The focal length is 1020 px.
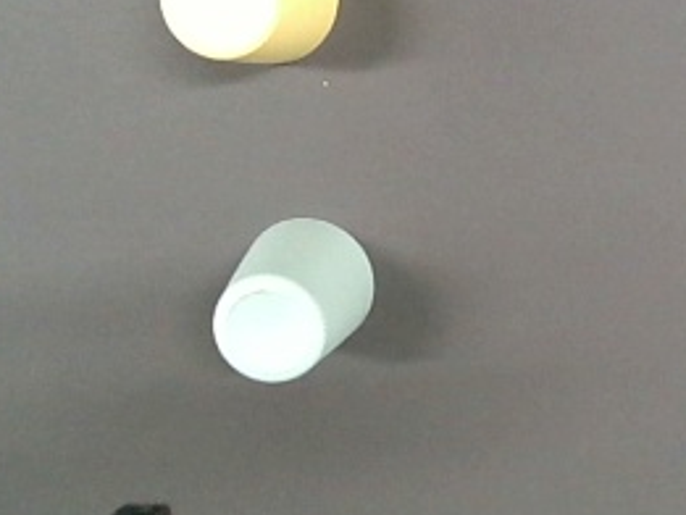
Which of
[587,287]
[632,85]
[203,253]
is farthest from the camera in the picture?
[203,253]

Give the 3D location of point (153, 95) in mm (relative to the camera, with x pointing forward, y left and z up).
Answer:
(586, 103, 91)

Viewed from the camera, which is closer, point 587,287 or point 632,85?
point 632,85

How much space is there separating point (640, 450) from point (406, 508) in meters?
0.145

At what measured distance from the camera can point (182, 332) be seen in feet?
2.043

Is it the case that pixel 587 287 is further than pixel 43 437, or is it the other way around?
pixel 43 437

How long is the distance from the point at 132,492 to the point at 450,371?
0.691 ft

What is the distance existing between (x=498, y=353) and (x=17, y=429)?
29.4 centimetres

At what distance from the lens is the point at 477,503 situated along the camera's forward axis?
618mm

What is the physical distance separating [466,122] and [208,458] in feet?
0.845

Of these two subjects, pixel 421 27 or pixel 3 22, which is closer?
pixel 421 27

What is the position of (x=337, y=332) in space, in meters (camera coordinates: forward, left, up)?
(0.542, 0.001, -0.038)

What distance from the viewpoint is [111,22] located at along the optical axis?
57.9cm

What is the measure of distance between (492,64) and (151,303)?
0.797 feet

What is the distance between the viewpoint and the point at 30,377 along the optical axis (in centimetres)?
64.9

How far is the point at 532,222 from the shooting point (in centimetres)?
56.4

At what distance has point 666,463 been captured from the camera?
1.932 ft

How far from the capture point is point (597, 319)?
573mm

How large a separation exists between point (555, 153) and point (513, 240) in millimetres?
55

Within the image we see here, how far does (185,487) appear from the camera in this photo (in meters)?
0.650

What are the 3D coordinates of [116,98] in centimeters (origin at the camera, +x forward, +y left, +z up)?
(59.1, 12.3, 8.9)

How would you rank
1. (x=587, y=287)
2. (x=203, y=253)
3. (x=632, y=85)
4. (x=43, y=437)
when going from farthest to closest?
(x=43, y=437)
(x=203, y=253)
(x=587, y=287)
(x=632, y=85)

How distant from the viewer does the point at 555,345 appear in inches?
22.91
